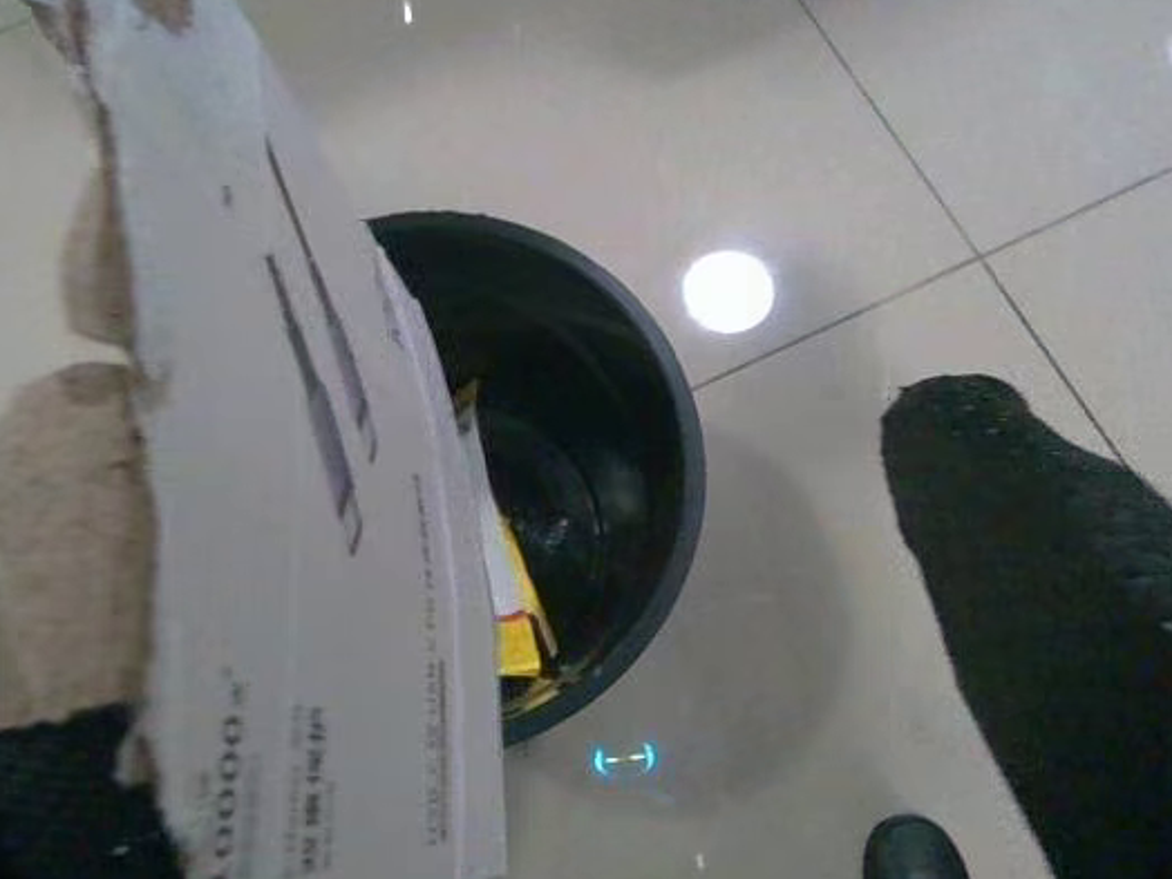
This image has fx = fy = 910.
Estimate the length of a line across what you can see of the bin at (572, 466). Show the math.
Actual span ≈ 21.2 cm
Edge pixels: (508, 222), (626, 669)
Span in the image = √((626 - 508)² + (669 - 222)²) = 462 px
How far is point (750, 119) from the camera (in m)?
0.766
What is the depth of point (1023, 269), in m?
0.725
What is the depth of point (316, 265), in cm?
16.9
